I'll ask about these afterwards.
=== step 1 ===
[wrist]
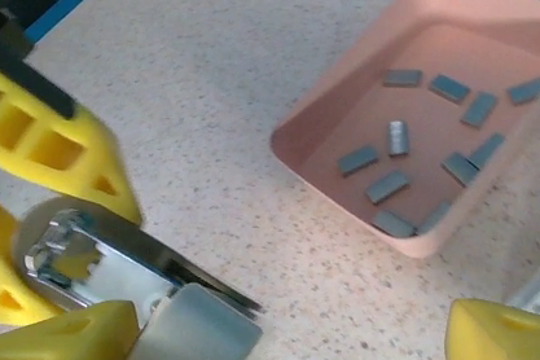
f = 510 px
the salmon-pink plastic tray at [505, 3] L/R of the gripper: Right.
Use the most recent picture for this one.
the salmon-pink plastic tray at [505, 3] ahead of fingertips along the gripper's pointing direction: 0.273 m.
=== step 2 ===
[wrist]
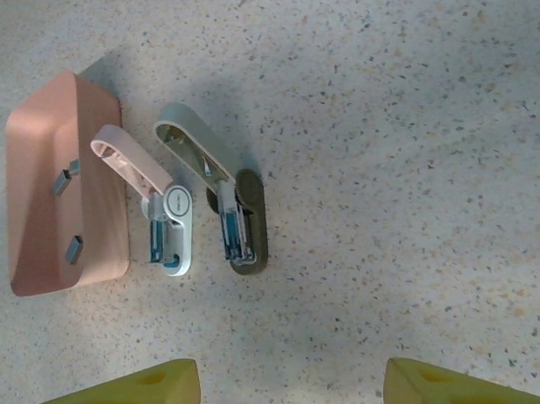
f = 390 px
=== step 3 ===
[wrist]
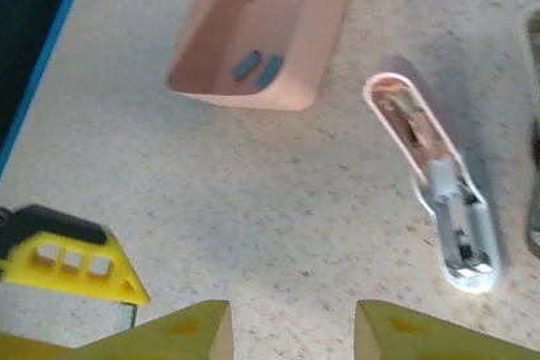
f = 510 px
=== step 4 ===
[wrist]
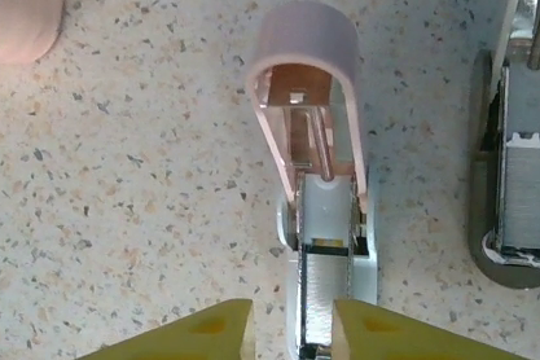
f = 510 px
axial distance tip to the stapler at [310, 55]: 0.025 m.
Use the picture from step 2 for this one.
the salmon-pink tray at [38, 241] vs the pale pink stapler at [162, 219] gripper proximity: The pale pink stapler.
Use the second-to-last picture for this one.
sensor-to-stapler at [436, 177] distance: 0.239 m.
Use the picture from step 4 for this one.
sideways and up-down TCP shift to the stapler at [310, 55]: 0.003 m to the right, 0.044 m up.
